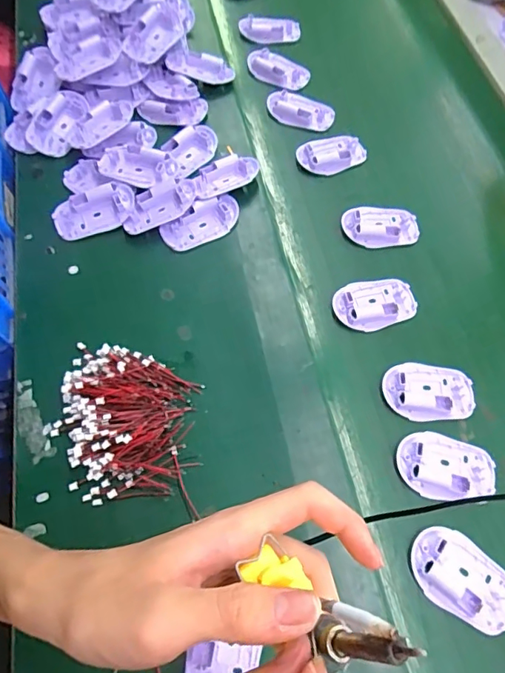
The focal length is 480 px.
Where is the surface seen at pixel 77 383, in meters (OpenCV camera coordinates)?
(-0.170, 0.046, 0.481)

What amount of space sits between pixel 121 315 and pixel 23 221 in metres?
0.178

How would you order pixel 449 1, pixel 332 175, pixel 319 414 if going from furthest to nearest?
pixel 449 1, pixel 332 175, pixel 319 414

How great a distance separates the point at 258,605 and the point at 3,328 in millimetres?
438

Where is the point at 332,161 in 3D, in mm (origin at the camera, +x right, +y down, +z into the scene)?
(106, -231, 619)

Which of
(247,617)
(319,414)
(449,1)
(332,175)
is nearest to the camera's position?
(247,617)

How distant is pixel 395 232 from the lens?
571 millimetres

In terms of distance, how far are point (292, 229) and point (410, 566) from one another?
0.388 m

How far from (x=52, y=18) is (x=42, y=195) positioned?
12.29 inches

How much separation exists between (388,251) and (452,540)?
31.9 centimetres

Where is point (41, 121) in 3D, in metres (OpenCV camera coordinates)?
(-0.265, -0.272, 0.616)

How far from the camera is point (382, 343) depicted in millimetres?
518

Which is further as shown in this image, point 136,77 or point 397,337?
point 136,77

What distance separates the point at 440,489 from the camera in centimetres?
44.5

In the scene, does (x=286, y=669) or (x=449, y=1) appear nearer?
(x=286, y=669)

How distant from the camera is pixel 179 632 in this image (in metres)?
0.182

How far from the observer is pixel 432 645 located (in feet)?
1.299

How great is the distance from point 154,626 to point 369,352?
0.380 meters

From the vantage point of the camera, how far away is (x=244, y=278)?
54.7cm

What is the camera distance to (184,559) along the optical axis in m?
0.211

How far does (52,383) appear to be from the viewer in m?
0.490

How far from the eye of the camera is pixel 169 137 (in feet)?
2.038

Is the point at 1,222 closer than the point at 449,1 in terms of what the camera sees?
Yes
